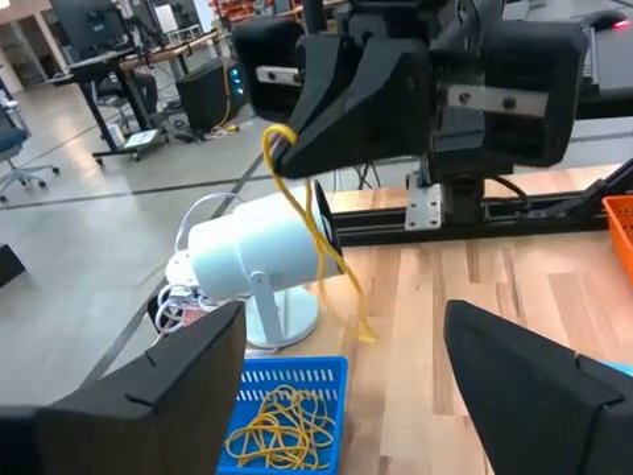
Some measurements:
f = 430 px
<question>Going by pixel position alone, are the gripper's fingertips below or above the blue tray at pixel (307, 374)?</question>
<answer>Above</answer>
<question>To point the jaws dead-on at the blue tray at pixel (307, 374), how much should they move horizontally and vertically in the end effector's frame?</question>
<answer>Left 1.3 cm, down 20.6 cm</answer>
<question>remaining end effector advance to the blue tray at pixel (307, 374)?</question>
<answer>Roughly 24.7 cm</answer>
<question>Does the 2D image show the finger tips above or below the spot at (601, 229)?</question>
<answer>Below</answer>
